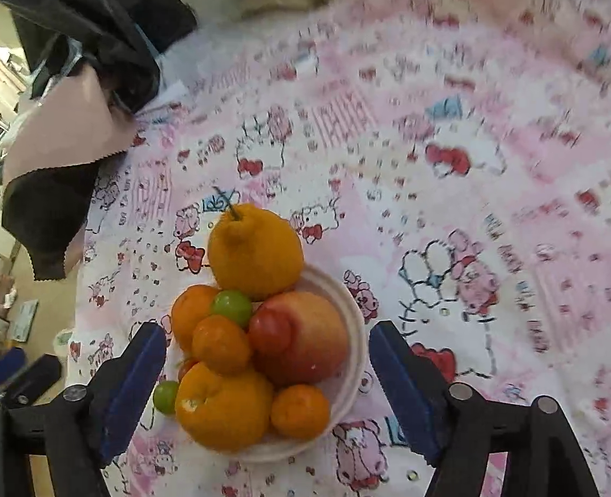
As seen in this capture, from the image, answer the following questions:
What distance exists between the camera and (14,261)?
5.893ft

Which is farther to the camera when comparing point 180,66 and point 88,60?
point 180,66

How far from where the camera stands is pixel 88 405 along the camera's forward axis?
6.6cm

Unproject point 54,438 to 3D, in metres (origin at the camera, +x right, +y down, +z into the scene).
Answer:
(-0.057, 0.046, 0.050)

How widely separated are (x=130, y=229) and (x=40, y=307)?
1.433 metres

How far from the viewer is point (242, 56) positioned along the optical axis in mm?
725

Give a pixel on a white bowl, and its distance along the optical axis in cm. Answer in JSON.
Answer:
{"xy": [355, 349], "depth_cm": 26.2}

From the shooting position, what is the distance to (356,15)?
596mm

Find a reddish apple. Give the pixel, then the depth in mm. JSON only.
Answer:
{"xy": [307, 339], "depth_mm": 237}

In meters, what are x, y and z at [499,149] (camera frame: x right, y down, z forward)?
(0.219, -0.106, 0.308)

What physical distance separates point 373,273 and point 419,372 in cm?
22.1

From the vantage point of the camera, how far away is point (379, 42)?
49.7 cm

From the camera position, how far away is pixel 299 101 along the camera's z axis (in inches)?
19.24

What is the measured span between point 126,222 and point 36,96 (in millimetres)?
680

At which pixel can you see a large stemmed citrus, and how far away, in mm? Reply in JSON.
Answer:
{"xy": [256, 255], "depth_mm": 255}

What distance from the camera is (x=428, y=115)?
370 millimetres

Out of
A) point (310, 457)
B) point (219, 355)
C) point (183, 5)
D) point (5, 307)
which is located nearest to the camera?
point (219, 355)

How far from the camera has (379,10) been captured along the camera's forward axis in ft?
1.804

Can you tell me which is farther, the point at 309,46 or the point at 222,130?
the point at 309,46

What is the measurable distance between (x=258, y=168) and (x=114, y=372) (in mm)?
401
